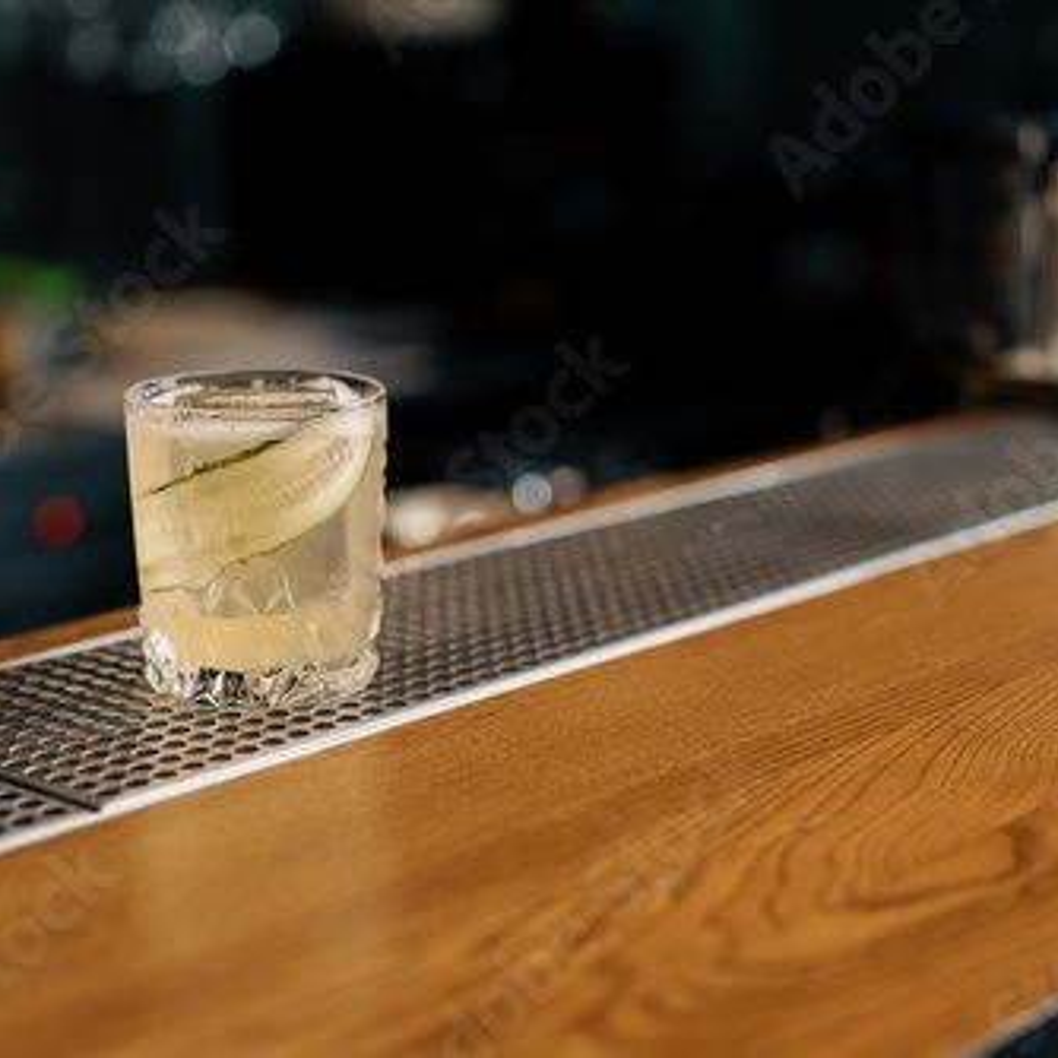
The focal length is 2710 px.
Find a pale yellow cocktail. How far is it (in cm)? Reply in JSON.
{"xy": [258, 533], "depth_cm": 85.7}
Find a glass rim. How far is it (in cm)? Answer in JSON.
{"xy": [248, 375], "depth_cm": 92.3}
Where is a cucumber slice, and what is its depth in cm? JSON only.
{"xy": [245, 505], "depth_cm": 85.5}
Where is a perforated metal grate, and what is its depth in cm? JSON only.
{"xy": [514, 606], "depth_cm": 99.8}
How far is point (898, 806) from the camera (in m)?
0.795
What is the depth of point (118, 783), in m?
0.811
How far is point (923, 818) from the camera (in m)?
0.786
